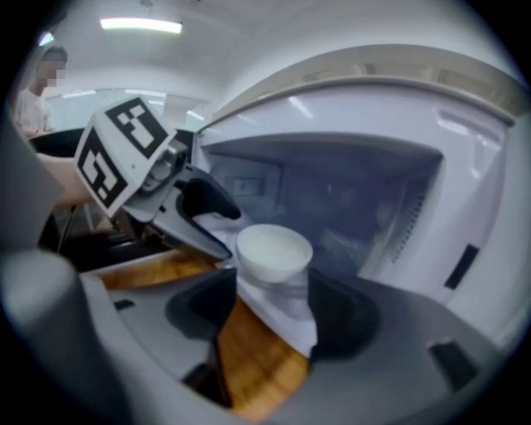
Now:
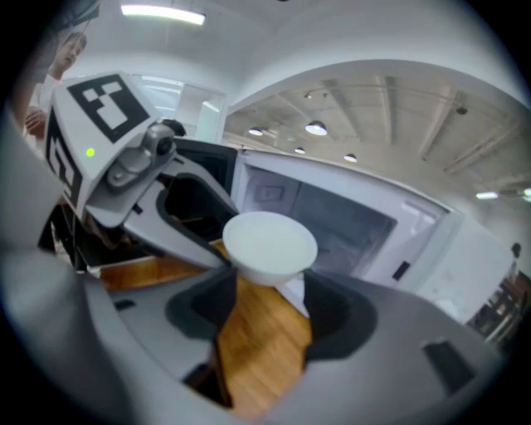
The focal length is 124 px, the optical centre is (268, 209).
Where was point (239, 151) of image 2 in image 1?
[195, 133]
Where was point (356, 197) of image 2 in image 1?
[344, 123]
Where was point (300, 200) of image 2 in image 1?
[285, 191]
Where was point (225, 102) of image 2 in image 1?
[208, 109]
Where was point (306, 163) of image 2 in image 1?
[256, 108]
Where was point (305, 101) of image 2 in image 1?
hidden
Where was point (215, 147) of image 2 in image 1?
hidden
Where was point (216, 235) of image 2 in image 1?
hidden
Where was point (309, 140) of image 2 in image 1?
hidden
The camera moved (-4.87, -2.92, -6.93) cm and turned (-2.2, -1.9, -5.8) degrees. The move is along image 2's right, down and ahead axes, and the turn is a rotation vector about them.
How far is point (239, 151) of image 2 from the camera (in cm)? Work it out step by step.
In image 1: (195, 133)
Lens distortion: too large to triangulate
Depth ≈ 25.5 cm
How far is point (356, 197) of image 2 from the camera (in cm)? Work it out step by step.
In image 1: (344, 123)
Lens distortion: too large to triangulate
Depth ≈ 11.8 cm
